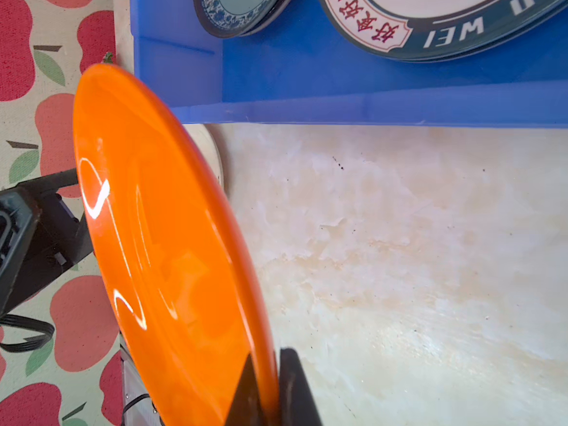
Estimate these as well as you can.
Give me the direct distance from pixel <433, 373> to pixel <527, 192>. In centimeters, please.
About 13 cm, straight-line.
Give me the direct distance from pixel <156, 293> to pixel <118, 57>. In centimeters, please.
About 57 cm, straight-line.
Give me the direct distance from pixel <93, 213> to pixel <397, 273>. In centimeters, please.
About 20 cm, straight-line.
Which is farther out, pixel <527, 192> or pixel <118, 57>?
I think pixel <118, 57>.
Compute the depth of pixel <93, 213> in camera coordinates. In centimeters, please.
About 18 cm from the camera.
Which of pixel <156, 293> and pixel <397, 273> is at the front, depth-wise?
Pixel <156, 293> is nearer.
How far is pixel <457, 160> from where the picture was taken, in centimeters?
The camera is 20 cm from pixel <457, 160>.
